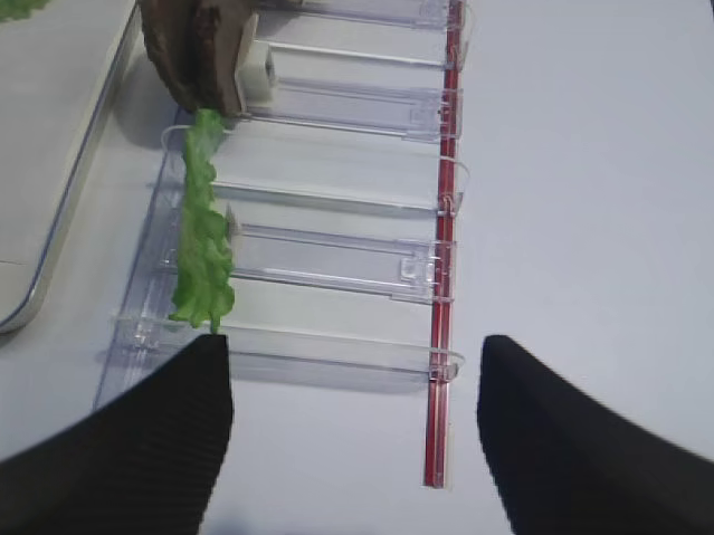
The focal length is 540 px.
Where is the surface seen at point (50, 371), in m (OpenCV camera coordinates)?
(-0.166, 0.056, 0.301)

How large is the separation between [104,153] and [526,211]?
274 mm

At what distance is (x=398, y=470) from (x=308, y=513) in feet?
0.162

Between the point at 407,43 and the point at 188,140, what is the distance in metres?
0.224

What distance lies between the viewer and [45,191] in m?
0.339

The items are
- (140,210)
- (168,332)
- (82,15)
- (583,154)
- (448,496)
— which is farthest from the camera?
(82,15)

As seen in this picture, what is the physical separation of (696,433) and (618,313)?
0.242 feet

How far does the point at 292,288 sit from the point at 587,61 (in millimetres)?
274

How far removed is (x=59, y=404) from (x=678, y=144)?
0.415 m

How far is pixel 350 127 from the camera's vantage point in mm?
368

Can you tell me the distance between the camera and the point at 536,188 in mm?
354

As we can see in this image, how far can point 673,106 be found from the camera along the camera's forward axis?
1.260 ft

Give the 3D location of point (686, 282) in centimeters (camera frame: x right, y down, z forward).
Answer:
(20.0, 0.9, 33.3)

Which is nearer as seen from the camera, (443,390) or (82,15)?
(443,390)

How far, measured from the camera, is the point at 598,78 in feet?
1.284

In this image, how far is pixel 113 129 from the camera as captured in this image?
361 millimetres

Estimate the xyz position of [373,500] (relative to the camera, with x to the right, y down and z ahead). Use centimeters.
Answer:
(0.9, 11.8, 28.2)

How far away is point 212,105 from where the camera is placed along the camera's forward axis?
32.5 cm

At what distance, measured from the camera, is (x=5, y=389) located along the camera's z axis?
29.7cm

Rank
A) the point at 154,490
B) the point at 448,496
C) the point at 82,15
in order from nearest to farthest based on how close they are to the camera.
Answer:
the point at 154,490, the point at 448,496, the point at 82,15

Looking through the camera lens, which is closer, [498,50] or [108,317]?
[108,317]

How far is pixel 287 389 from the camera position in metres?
0.302
